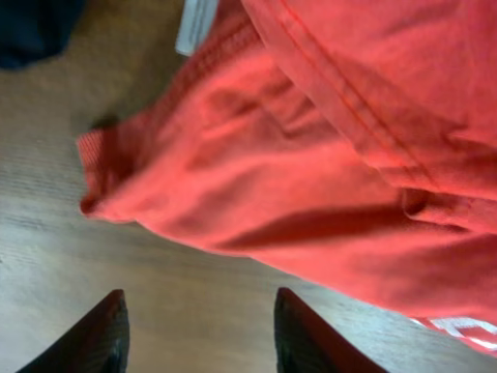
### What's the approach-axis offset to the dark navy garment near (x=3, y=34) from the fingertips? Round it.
That'd be 0.04 meters.

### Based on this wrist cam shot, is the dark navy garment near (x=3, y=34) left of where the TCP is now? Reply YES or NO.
YES

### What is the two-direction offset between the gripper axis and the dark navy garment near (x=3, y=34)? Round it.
It's 0.06 meters to the left and 0.07 meters up.

